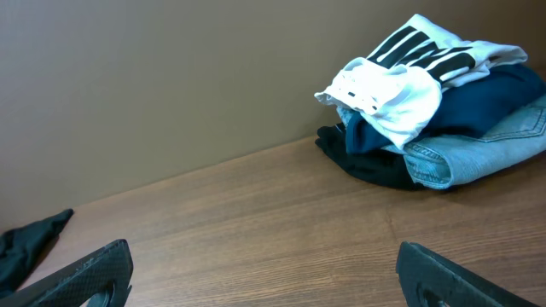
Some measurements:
(1) Tell me whether the dark fabric at (479, 102) is left or right of the black garment at (376, 166) in the image.
Solution: right
(2) Is the cloth at (450, 160) to the right of the tool center point of the end effector?
Solution: yep
(3) Which way, up or down in the image, would the dark fabric at (479, 102) have to slide to end up at the black garment at (376, 166)?
Solution: down
(4) Considering only the image's vertical axis, to reach the dark fabric at (479, 102), which way does the cloth at (450, 160) need to move?
Solution: up
(5) do the fingertips undershoot the cloth at (450, 160) when the gripper goes 40 centimetres forward?
Solution: nope
